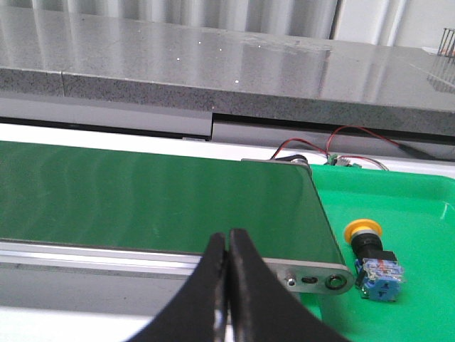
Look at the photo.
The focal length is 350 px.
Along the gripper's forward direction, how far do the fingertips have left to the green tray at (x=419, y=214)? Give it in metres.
0.278
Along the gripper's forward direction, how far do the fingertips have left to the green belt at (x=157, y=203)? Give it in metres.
0.182
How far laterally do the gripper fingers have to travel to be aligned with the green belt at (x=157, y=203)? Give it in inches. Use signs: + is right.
-2.5
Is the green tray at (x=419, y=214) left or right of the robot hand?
right
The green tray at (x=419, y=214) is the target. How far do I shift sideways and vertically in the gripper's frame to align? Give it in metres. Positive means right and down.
0.235, 0.138
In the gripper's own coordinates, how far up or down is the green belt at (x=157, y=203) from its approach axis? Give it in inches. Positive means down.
2.8
